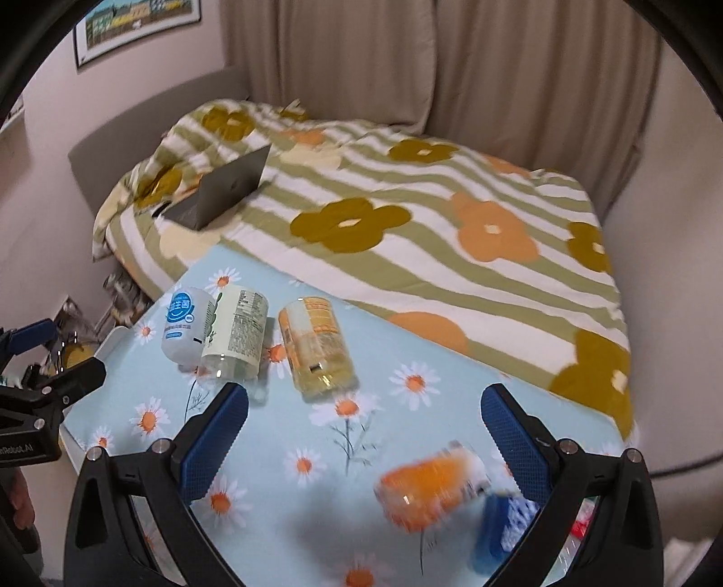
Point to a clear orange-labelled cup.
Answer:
(316, 347)

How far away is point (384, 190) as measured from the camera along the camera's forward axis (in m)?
0.792

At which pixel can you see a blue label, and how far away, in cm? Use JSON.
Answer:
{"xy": [180, 305], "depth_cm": 26.1}

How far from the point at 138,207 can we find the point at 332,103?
1.105 meters

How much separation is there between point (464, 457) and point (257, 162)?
902 mm

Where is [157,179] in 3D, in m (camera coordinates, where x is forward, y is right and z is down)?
(0.822, -0.841, -0.528)

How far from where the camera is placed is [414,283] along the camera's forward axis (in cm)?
57.2

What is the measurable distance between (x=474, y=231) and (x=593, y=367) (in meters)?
0.469

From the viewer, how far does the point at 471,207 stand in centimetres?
73.8

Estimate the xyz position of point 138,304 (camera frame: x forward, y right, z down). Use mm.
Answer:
(1044, -1099, -16)

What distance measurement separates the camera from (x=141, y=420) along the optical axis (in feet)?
0.775

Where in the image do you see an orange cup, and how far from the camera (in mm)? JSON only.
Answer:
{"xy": [429, 490], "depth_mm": 173}

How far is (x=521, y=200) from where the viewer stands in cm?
81.2

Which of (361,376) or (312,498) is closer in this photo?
(312,498)

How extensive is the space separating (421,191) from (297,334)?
649 millimetres

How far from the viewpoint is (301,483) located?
22.0cm

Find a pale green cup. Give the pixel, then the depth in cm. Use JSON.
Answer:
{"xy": [234, 332], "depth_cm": 24.6}

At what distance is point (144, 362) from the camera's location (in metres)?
0.279

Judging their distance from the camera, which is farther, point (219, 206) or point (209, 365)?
point (219, 206)

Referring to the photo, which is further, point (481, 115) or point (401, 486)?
point (481, 115)

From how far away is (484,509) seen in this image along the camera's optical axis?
0.201 metres

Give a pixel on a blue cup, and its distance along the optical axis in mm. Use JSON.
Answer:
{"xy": [503, 523], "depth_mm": 155}
